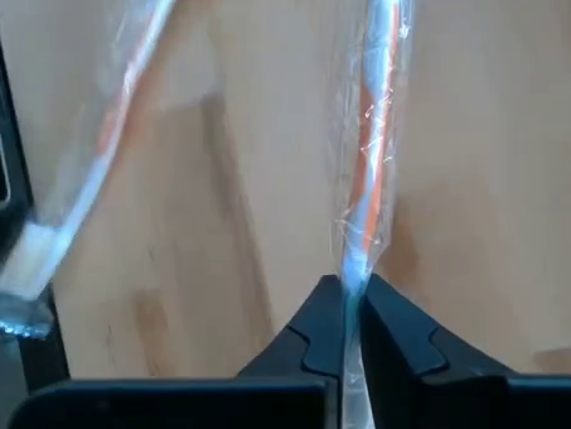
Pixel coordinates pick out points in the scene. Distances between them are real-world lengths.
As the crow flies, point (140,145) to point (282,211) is 65 millimetres.
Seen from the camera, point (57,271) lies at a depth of 177 millimetres.
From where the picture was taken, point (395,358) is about 67 millimetres away.
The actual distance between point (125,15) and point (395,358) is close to 168 millimetres.
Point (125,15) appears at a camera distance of 170 millimetres.
